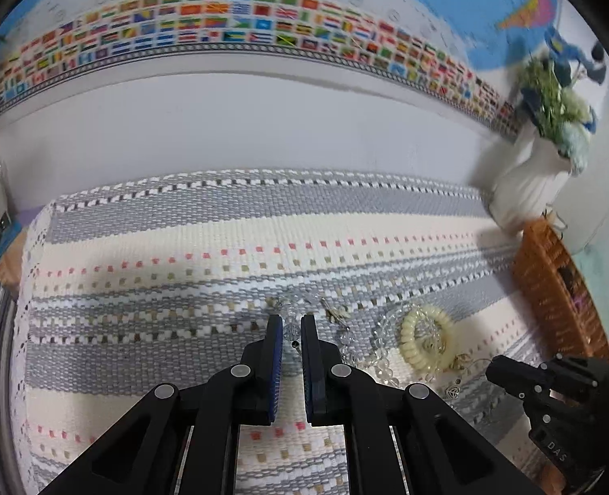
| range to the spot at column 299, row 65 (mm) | 169 |
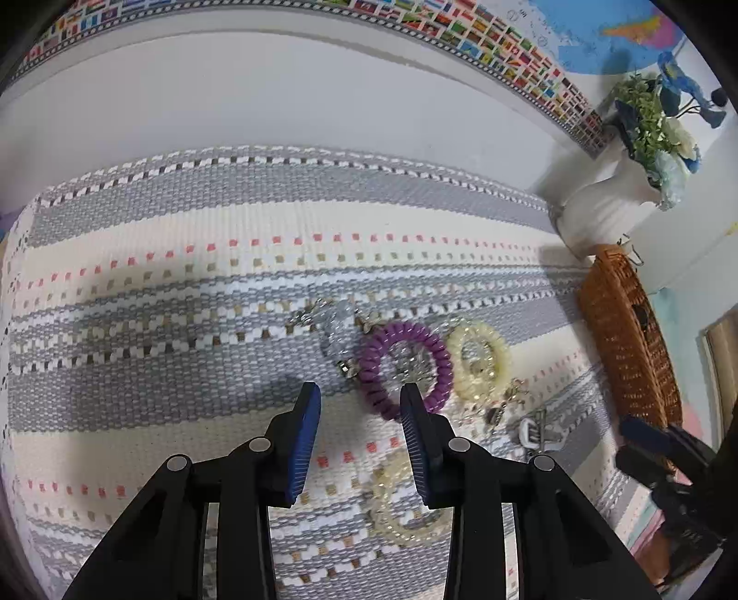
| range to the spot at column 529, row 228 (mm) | 285 |
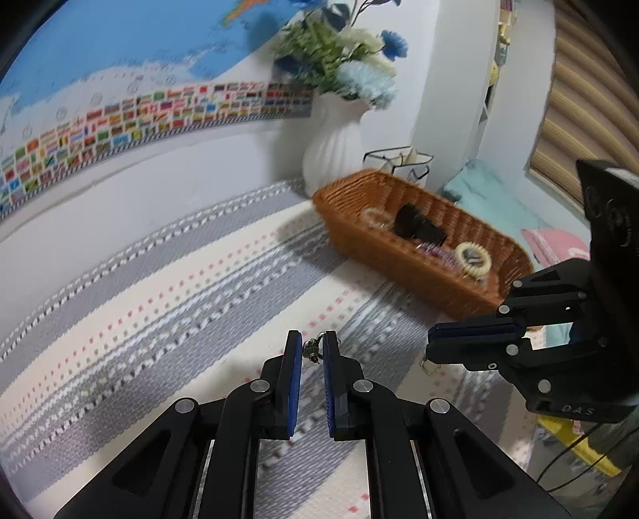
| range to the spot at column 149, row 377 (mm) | 154 |
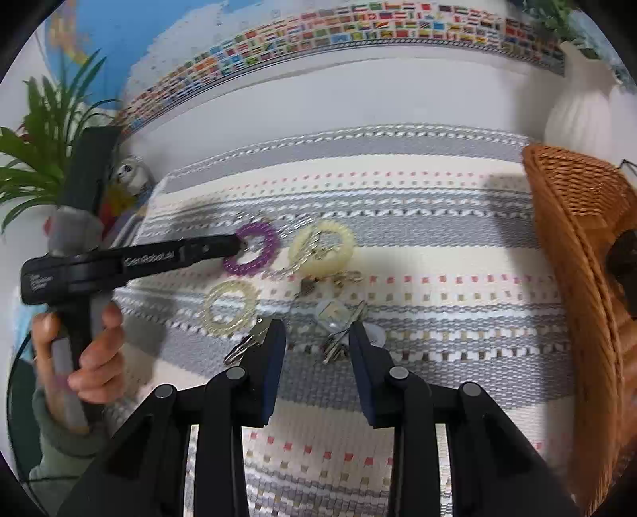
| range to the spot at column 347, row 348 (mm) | 151 |
